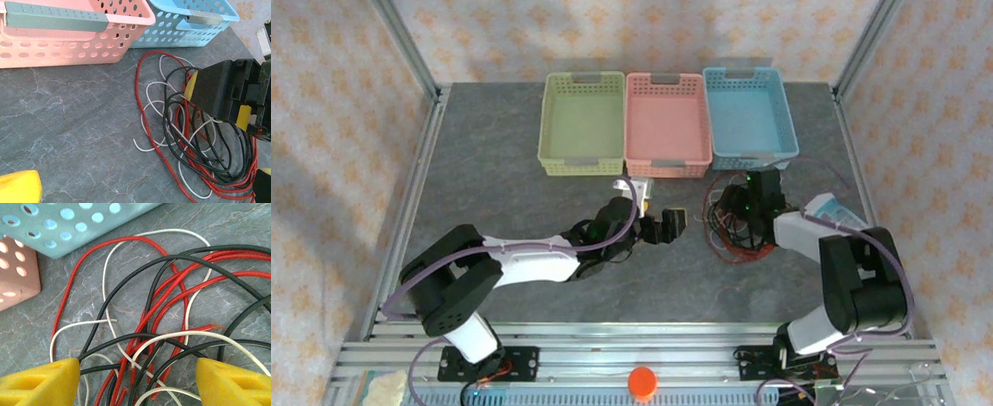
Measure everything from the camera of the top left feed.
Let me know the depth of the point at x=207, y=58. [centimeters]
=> It's 41.0 cm away.
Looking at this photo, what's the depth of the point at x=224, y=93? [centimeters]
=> It's 20.7 cm away.
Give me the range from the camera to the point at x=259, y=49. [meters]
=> Its depth is about 0.567 m.
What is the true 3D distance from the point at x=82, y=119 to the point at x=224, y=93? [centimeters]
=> Straight line: 14.4 cm.
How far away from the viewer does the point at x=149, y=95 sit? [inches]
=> The depth is 11.4 in.
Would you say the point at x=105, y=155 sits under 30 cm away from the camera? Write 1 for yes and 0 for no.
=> 1
